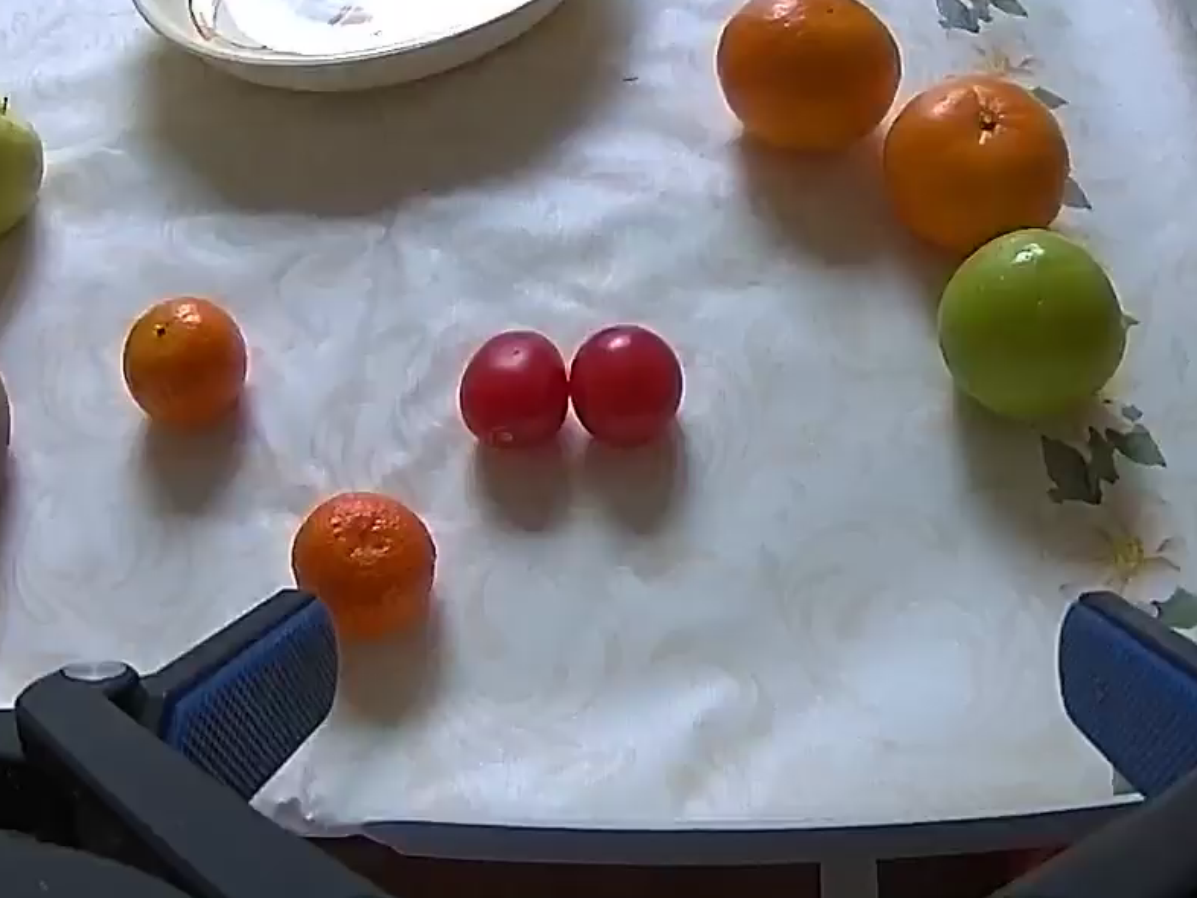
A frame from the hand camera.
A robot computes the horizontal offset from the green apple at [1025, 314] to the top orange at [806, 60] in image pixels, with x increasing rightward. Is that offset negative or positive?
Negative
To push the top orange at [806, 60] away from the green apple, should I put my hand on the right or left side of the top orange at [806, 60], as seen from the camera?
Right
